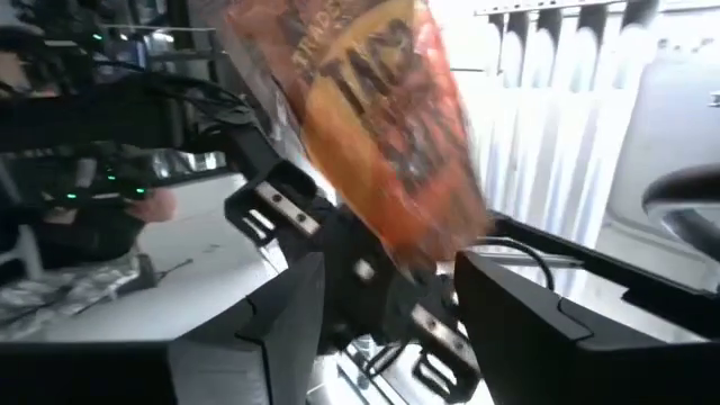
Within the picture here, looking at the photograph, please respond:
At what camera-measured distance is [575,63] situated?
2.271 m

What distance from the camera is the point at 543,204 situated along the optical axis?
2.806 meters

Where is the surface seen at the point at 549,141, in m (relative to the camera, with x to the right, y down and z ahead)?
(1.337, -0.464, 2.586)

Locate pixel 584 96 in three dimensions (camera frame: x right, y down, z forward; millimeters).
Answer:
(1423, -704, 2311)

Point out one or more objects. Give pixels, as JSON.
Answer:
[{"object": "orange packet", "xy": [377, 128]}]

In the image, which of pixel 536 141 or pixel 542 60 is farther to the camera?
pixel 536 141

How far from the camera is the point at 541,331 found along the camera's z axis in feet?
0.212

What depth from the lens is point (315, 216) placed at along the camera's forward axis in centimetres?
23.7

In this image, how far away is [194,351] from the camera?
0.037 meters

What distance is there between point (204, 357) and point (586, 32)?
2731 mm

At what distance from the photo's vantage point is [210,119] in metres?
0.415

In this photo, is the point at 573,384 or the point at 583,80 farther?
the point at 583,80

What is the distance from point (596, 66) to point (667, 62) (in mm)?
344

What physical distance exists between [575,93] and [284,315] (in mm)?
2774

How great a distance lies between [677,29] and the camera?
6.103 feet

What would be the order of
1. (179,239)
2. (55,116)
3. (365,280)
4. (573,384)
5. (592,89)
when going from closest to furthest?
(573,384)
(365,280)
(55,116)
(592,89)
(179,239)

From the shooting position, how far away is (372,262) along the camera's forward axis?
0.203 metres

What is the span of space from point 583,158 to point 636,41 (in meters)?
0.756
